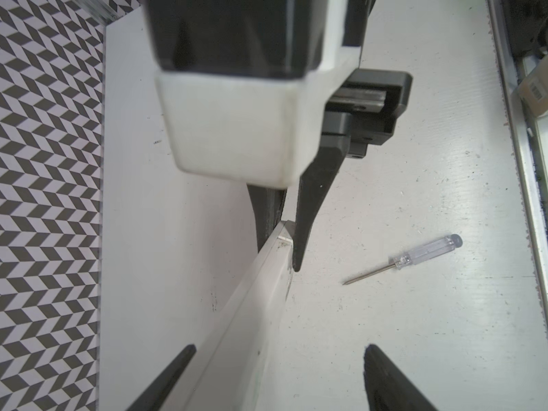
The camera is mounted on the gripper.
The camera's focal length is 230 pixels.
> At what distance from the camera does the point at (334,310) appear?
0.301 meters.
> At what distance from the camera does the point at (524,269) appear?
0.240 meters.
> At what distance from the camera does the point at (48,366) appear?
0.409 meters.
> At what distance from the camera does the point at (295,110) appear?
0.049 meters.
